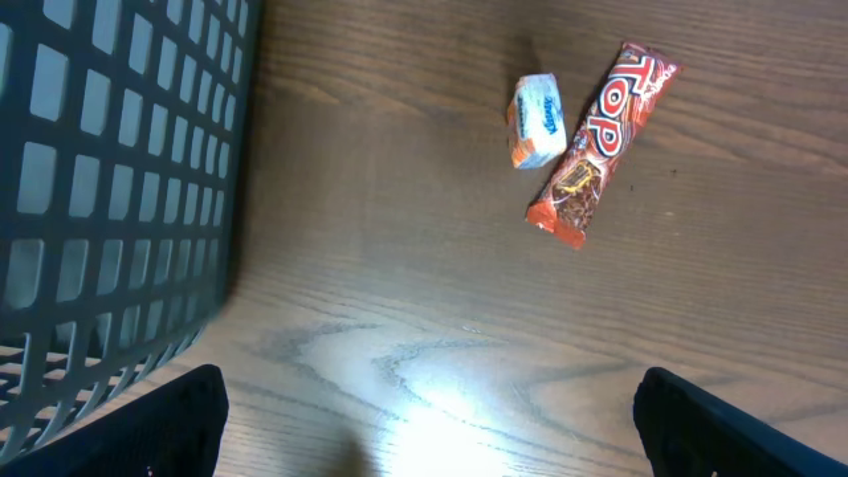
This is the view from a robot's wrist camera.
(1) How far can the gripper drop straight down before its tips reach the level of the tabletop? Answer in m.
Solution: Around 0.268 metres.
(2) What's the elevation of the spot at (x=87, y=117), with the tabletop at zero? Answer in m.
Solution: Around 0.197 metres.
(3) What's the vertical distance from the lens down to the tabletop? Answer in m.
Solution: Around 0.364 metres.
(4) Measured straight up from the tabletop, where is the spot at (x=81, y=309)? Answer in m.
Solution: Around 0.184 metres.
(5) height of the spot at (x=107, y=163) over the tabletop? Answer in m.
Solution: Around 0.180 metres.
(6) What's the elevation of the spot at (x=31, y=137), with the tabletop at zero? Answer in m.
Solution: Around 0.222 metres.
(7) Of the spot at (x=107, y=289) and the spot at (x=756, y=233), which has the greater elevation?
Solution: The spot at (x=107, y=289).
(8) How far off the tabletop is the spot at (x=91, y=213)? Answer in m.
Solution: Around 0.186 metres.
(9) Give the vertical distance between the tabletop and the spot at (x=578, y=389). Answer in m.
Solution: Around 0.000 metres.
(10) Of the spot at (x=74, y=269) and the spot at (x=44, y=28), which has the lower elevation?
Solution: The spot at (x=74, y=269).
